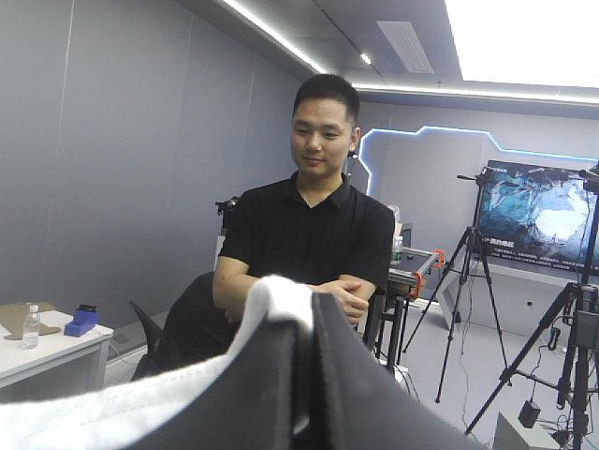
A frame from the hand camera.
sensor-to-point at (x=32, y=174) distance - 2.5m
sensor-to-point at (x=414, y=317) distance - 4.6m
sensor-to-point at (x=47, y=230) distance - 2.6m
